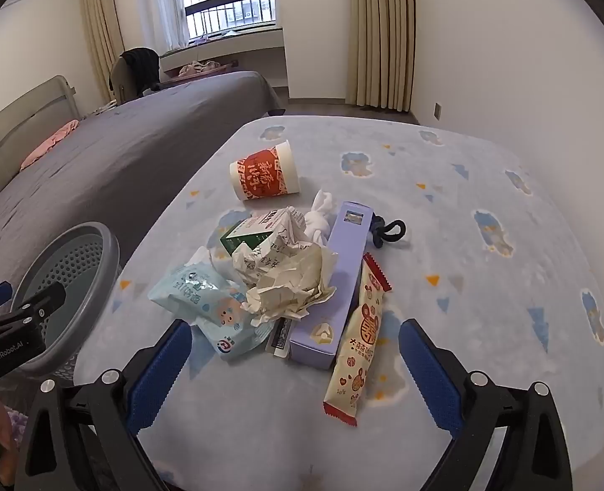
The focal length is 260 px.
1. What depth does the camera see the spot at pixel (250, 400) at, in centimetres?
16.9 cm
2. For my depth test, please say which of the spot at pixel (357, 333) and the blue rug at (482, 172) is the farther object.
the blue rug at (482, 172)
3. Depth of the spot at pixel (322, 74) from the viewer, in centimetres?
186.3 cm
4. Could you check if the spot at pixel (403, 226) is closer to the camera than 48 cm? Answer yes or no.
yes
